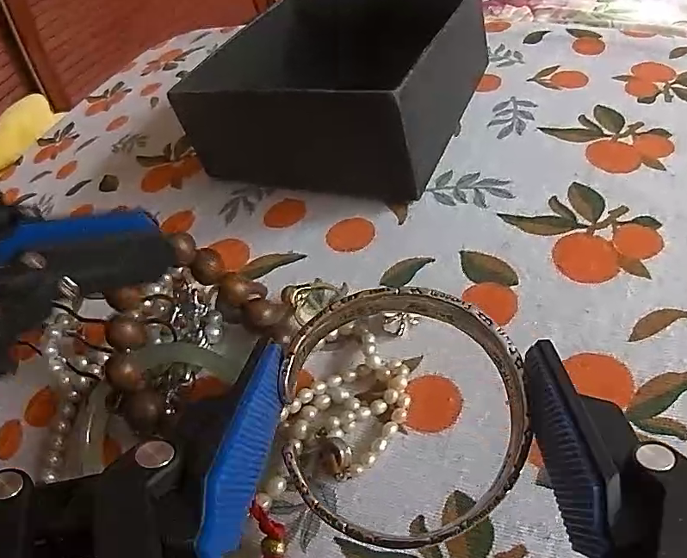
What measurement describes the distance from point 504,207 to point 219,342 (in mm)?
127

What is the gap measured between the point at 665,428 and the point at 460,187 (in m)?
0.14

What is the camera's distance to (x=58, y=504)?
0.07 metres

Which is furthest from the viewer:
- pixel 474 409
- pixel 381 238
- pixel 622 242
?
pixel 381 238

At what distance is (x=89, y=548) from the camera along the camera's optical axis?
6.9 centimetres

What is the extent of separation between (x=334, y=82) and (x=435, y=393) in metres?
0.23

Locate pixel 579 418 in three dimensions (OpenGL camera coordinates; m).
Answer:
(0.041, -0.025, -0.085)

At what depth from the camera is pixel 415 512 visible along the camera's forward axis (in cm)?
14.3

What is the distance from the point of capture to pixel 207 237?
25.0 cm

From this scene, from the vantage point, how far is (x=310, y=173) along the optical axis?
0.24 metres

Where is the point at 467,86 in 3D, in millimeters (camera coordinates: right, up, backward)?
(63, 99, -255)

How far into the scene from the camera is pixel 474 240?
204 millimetres

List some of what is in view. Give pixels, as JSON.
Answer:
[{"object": "metal bangle", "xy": [407, 415]}, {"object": "black box", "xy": [338, 87]}]

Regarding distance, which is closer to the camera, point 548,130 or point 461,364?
point 461,364

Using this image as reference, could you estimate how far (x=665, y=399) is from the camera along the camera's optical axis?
139 mm

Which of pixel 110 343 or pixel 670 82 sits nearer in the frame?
pixel 110 343

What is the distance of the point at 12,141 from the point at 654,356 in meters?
0.75

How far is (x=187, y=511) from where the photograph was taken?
0.07m
